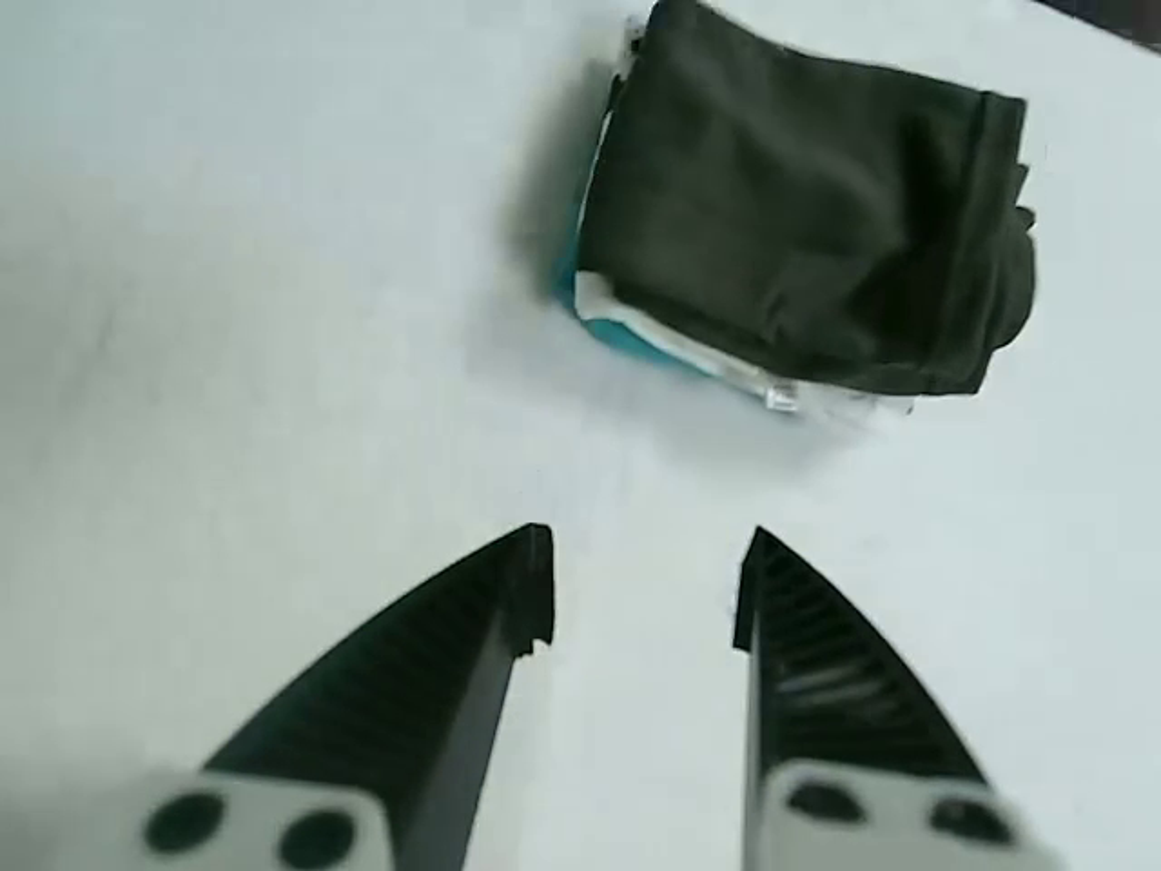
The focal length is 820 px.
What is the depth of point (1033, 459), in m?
0.39
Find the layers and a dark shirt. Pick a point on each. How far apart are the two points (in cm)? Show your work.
Layers: pixel (612, 329), depth ≈ 33.9 cm
Dark shirt: pixel (815, 216), depth ≈ 31.4 cm
Gap in the image plane ≈ 8.6 cm
Depth gap = 33.9 − 31.4 = 2.5 cm
Total distance = √(gap in the image plane² + depth gap²) = √(8.6² + 2.5²) = 9.0 cm
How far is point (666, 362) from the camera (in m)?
0.36
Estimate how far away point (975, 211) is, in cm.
30.7
